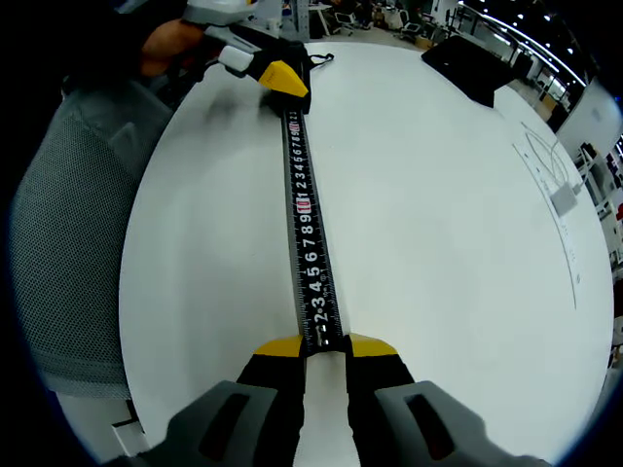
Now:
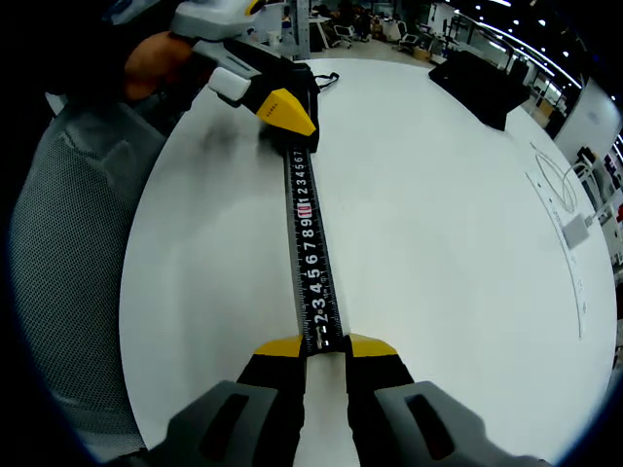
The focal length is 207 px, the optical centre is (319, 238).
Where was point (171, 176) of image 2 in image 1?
[177, 142]
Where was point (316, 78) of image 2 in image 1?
[312, 57]
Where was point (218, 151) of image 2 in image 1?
[221, 119]
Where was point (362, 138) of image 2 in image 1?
[351, 106]
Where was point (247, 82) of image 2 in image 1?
[251, 56]
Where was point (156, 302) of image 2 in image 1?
[157, 246]
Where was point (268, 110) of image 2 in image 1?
[268, 77]
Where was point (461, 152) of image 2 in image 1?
[447, 121]
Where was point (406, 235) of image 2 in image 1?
[388, 182]
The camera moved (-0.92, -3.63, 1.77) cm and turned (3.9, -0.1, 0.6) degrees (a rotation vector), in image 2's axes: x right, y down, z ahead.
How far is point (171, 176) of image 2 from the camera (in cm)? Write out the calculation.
Same point in image 1: (177, 142)
Lens distortion: too large to triangulate
Estimated depth ≈ 19.9 cm
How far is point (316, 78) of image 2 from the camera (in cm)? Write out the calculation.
Same point in image 1: (312, 57)
Lens distortion: too large to triangulate
Estimated depth ≈ 30.2 cm
